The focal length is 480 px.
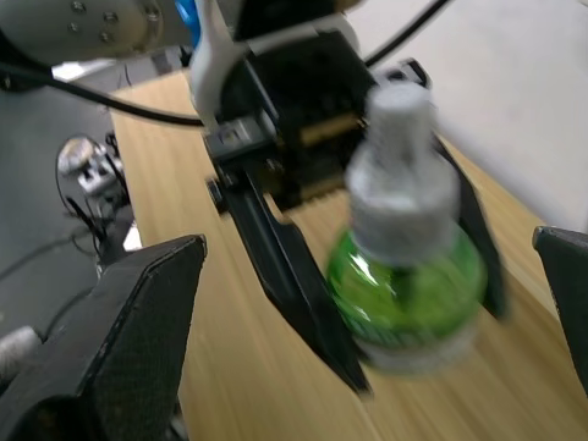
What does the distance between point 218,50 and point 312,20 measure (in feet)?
0.108

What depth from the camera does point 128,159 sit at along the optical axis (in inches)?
19.41

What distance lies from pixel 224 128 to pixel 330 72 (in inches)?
1.54

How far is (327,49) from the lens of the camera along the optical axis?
0.511ft

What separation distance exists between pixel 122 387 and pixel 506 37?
0.378 m

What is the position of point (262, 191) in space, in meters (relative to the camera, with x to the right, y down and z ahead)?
(-0.010, -0.010, 0.155)

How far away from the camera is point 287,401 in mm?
285

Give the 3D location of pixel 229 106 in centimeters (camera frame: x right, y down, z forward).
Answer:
(-2.2, -4.0, 16.7)

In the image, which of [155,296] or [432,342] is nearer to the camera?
[155,296]

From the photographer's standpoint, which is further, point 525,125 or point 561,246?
point 525,125

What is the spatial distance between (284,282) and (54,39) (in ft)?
0.536

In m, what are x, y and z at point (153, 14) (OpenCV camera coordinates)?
(-0.061, -0.091, 0.208)

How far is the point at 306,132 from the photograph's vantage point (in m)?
0.147

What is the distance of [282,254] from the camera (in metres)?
0.140

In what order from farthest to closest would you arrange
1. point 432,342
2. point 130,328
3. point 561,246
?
point 432,342
point 561,246
point 130,328

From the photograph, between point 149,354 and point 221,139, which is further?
point 221,139

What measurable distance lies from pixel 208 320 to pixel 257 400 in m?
0.072

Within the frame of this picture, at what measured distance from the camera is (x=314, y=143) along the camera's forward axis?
15.2 centimetres

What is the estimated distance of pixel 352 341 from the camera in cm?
13.1

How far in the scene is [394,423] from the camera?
0.264m

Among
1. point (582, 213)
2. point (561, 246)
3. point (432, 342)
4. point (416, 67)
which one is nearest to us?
point (561, 246)

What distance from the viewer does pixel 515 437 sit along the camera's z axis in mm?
245

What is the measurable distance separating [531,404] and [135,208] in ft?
1.140
